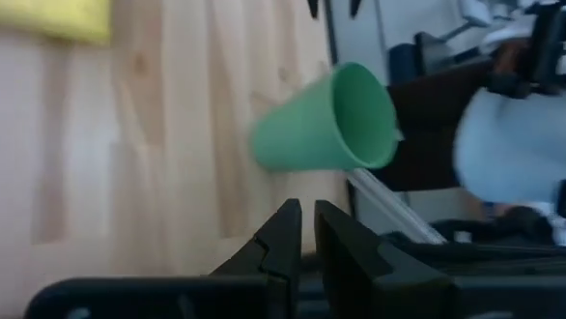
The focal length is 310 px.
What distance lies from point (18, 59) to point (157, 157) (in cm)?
11.3

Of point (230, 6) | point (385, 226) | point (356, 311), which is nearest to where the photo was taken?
point (356, 311)

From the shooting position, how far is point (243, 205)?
30.9 cm

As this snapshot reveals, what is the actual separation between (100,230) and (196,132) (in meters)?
0.111

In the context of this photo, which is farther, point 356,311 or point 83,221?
point 83,221

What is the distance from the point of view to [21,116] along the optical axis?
8.08 inches

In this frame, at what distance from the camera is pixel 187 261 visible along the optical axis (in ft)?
0.868

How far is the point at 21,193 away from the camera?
0.200 meters

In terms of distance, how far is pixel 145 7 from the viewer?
0.888 feet

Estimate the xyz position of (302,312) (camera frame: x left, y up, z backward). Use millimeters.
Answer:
(-15, -113, -232)

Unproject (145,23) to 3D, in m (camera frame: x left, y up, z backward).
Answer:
(0.120, 0.118, -0.269)

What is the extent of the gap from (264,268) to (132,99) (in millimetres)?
238

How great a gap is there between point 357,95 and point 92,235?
0.237 m

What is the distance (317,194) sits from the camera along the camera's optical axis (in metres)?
0.378

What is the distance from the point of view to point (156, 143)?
0.262m

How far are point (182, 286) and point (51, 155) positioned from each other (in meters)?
0.233

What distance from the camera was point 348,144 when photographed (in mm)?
290

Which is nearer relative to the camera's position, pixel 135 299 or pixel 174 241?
pixel 135 299

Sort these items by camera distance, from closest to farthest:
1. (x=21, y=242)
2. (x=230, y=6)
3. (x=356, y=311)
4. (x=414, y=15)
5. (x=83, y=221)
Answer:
(x=356, y=311)
(x=21, y=242)
(x=83, y=221)
(x=230, y=6)
(x=414, y=15)

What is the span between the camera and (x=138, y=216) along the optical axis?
0.245 meters

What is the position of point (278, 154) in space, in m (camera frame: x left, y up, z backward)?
(0.004, 0.005, -0.285)

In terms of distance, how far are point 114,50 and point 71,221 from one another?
0.136m

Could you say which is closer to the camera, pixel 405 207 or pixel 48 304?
pixel 48 304
